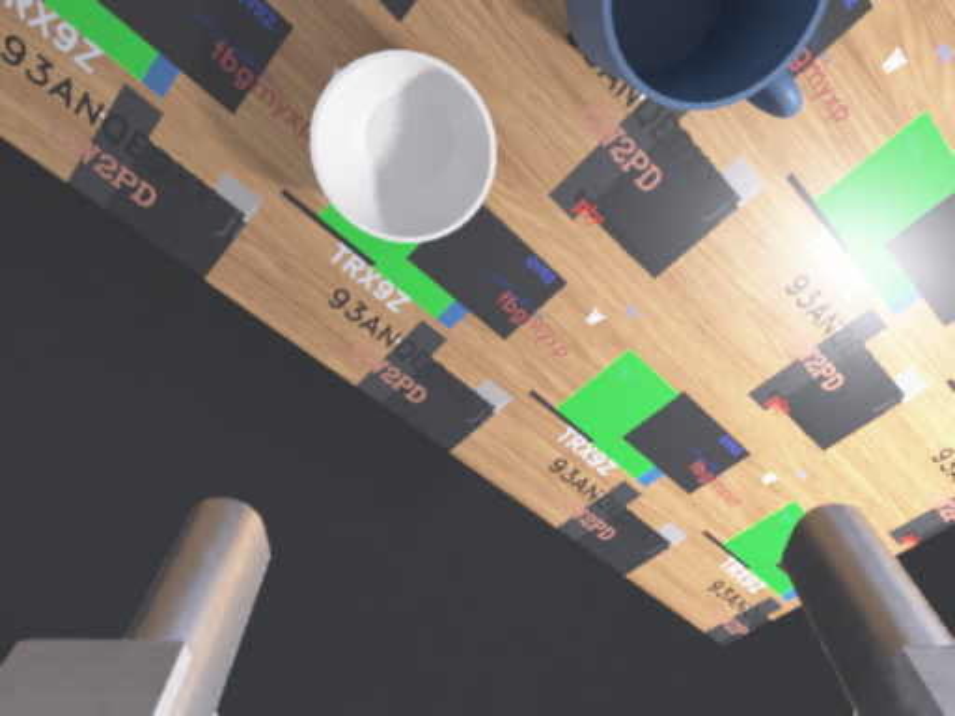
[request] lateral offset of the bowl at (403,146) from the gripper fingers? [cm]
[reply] left: 5.4 cm
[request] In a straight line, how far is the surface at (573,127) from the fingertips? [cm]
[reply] 29.9 cm
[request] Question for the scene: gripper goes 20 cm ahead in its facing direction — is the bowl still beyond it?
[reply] yes
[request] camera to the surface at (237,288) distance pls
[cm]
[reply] 40.8 cm
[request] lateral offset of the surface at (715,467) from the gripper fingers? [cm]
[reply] right: 18.7 cm
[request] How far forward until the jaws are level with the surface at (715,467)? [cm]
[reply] 28.9 cm
